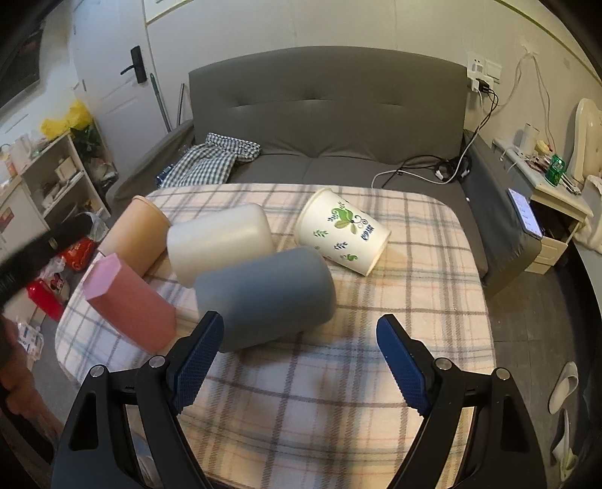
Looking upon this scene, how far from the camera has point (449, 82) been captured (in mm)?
519

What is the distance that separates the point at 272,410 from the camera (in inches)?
6.19

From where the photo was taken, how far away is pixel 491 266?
463 millimetres

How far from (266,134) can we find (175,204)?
2.085 feet

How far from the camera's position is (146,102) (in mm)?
939

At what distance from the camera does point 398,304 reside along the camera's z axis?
21.3 cm

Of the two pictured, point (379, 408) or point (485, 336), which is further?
point (485, 336)

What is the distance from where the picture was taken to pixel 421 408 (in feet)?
0.193

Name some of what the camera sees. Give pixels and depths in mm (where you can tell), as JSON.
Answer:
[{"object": "leaf-printed paper cup", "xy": [342, 233], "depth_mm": 210}, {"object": "bedside table", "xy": [542, 203]}, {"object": "white cup", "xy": [220, 243], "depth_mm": 208}, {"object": "grey sofa", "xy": [327, 124], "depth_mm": 773}, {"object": "grey-blue cup", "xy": [263, 297], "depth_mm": 161}, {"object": "checked cloth", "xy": [211, 162], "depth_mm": 767}]

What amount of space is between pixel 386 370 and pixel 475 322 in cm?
11.3

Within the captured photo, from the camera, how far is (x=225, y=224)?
0.213 m

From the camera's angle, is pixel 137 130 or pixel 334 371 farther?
pixel 137 130

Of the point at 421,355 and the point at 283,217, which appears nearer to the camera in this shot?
the point at 421,355

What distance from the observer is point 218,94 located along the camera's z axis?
0.782 metres

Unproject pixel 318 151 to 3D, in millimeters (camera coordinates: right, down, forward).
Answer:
(69, -398, 849)

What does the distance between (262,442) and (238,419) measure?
0.029 m

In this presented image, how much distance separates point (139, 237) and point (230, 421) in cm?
22.2

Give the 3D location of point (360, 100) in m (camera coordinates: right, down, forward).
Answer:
(0.213, -0.540, 0.681)
